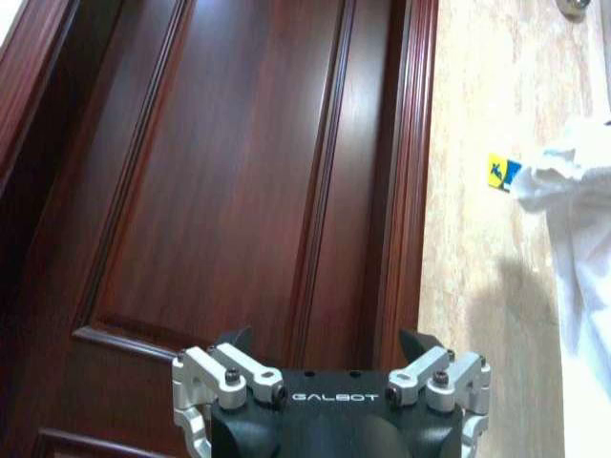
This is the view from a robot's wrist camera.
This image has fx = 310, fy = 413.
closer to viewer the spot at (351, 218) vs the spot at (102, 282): the spot at (102, 282)
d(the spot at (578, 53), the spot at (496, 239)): 52 centimeters
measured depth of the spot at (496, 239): 67 centimeters
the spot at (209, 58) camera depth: 77 centimeters
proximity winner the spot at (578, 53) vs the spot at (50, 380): the spot at (50, 380)
